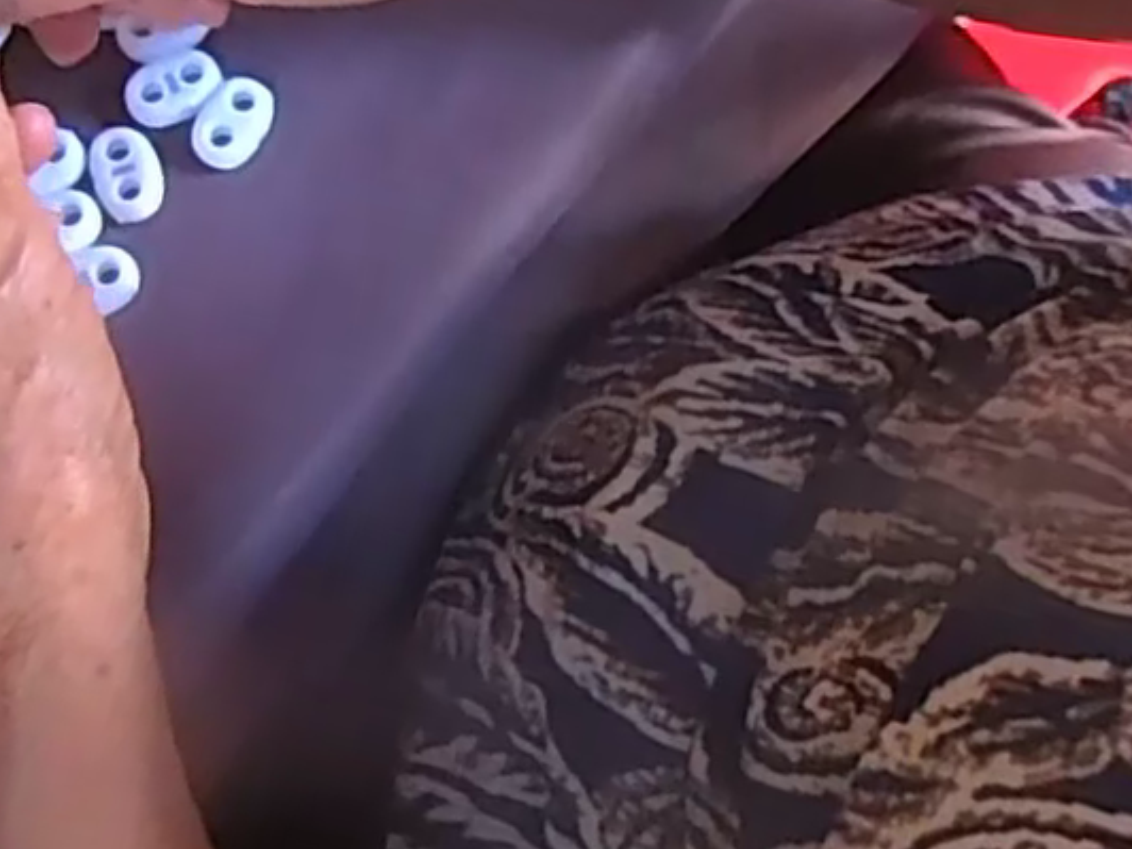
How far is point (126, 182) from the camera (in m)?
0.305
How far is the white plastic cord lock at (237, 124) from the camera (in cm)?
31.2
